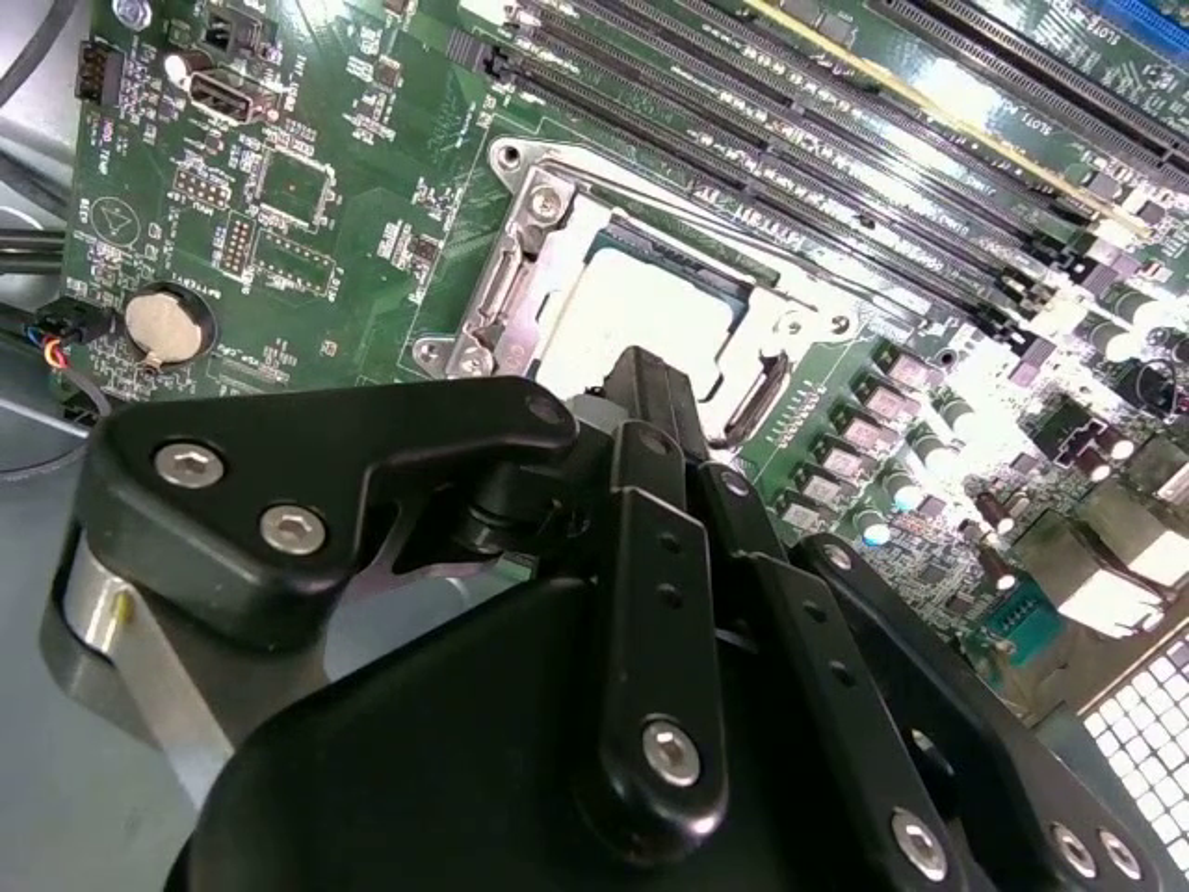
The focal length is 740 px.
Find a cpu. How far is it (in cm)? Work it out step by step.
Position in the image: (625, 314)
Opposite edges: (563, 307), (712, 382)
Apparent size = √((712 − 563)² + (382 − 307)²) = 167 px
Physical size ≈ 4.4 cm
Depth = focal length × physical size ÷ apparent size = 740 × 4.4 ÷ 167 = 19.5 cm
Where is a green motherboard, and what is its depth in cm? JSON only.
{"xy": [333, 168], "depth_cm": 17.8}
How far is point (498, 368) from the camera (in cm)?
19.5
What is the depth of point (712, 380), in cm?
19.4
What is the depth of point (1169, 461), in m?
0.20
